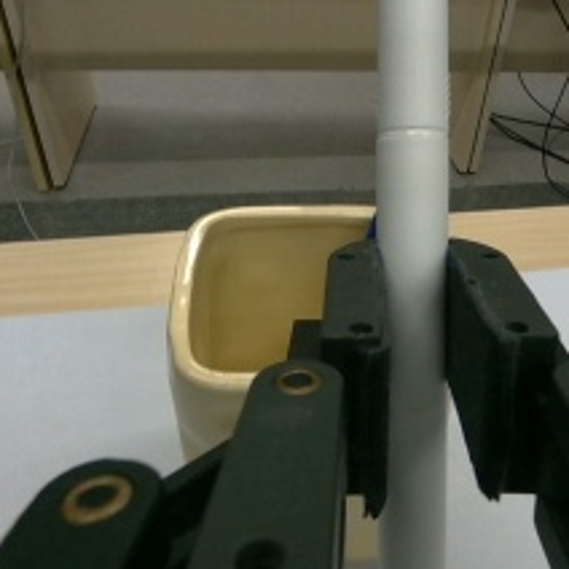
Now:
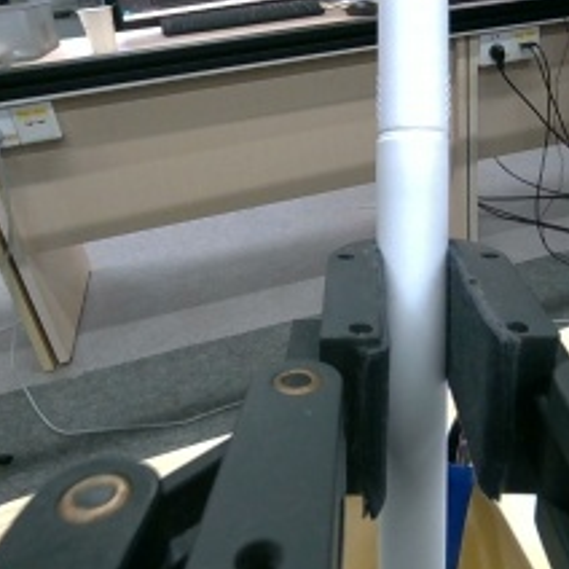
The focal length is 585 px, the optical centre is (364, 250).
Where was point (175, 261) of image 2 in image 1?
[181, 113]
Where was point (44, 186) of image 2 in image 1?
[61, 2]
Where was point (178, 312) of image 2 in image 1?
[176, 162]
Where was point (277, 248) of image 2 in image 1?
[284, 121]
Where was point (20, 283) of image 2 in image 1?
[25, 97]
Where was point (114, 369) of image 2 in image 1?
[105, 201]
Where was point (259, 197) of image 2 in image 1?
[275, 61]
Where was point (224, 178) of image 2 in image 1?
[244, 34]
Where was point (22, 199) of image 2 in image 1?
[37, 12]
